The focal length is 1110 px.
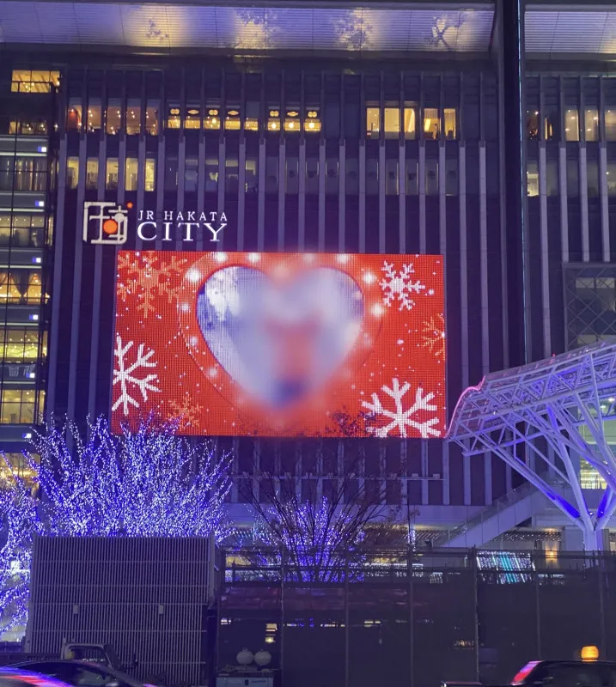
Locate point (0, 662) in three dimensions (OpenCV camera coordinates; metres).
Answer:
(-7.09, 7.36, 25.58)

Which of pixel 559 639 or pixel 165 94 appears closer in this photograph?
pixel 559 639

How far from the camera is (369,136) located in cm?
7125

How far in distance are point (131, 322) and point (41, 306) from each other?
591 cm

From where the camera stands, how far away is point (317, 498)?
62000 millimetres

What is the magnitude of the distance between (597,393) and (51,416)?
3589 centimetres

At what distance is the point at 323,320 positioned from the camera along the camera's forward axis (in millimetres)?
69062

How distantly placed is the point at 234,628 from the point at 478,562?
6.02 m

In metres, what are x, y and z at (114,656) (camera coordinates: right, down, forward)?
(-4.48, 7.25, 25.69)

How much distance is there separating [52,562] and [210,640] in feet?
14.0

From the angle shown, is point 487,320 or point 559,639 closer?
point 559,639

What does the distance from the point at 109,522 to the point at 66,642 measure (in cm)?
2159

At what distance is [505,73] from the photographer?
71.2 m

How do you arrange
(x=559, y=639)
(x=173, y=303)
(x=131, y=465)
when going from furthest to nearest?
(x=173, y=303)
(x=131, y=465)
(x=559, y=639)

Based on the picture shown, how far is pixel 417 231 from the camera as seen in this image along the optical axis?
7025cm

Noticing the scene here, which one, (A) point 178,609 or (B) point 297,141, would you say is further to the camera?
(B) point 297,141

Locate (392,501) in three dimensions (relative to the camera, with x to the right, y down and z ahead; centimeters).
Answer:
(459, 864, 6044)

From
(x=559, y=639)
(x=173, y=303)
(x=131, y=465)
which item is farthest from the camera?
(x=173, y=303)

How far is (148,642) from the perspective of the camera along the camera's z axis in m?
26.2

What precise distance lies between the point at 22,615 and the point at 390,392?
30.7 metres

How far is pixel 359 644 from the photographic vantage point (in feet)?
81.5

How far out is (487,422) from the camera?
55.1 meters

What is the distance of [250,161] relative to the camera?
70938mm
